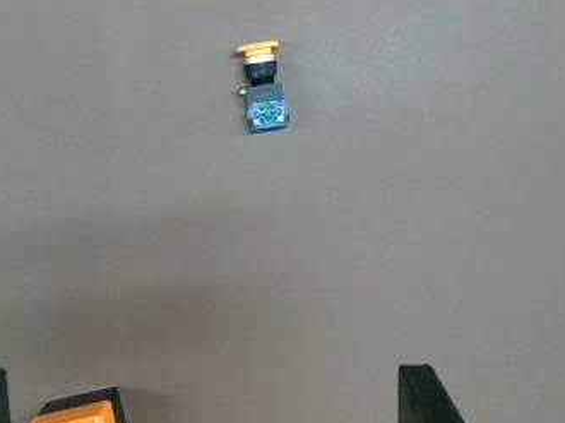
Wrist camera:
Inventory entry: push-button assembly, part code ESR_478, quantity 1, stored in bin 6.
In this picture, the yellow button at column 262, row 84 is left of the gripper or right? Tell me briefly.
Confirmed: right.

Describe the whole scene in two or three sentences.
A push-button with a yellow-orange cap and a blue lower block lies on a plain grey surface near the top of the view. An orange and black object is partly visible at the bottom left. Dark shapes that look like gripper fingers show at the bottom edge.

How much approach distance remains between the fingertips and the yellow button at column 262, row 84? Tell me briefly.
432 mm forward.

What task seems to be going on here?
Probably picking up a part

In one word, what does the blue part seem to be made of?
Plastic

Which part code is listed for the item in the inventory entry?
ESR_478

